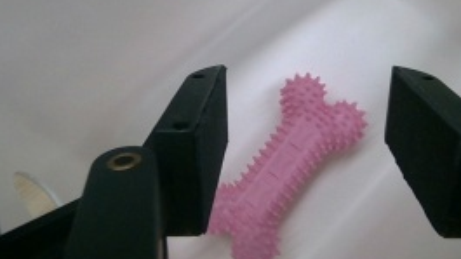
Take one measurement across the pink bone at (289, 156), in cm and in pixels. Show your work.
Physical span ≈ 9.5 cm
Opposite edges: (231, 239), (330, 101)
Span in pixels = √((330 − 231)² + (239 − 101)²) = 170 px
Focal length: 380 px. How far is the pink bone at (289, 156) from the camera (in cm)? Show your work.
Distance from the camera = focal length × physical span ÷ span in pixels = 380 × 9.5 ÷ 170 = 21.2 cm
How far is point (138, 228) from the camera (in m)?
0.055
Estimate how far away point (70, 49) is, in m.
0.185
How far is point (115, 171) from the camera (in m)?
0.067
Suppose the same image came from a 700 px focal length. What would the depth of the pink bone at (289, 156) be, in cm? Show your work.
Distance from the camera = focal length × physical span ÷ span in pixels = 700 × 9.5 ÷ 170 = 39.1 cm
